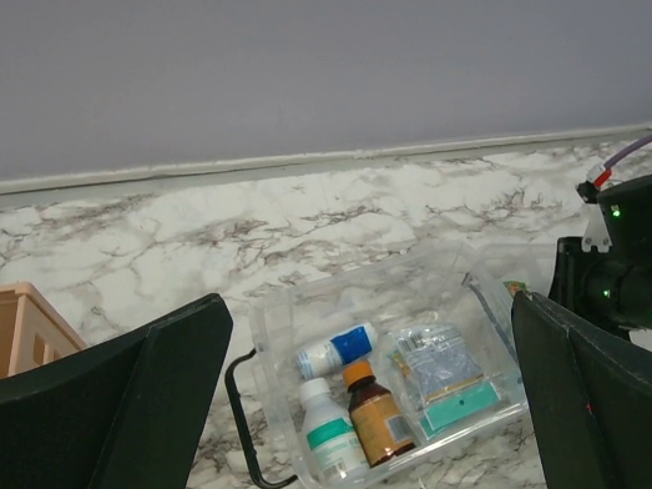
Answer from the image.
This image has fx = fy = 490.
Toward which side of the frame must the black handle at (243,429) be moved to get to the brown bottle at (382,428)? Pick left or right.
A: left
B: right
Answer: B
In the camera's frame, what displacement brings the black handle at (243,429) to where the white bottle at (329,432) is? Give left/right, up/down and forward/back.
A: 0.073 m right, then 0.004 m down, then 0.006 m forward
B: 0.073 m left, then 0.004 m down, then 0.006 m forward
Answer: A
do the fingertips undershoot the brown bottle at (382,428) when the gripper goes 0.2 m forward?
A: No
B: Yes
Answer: A
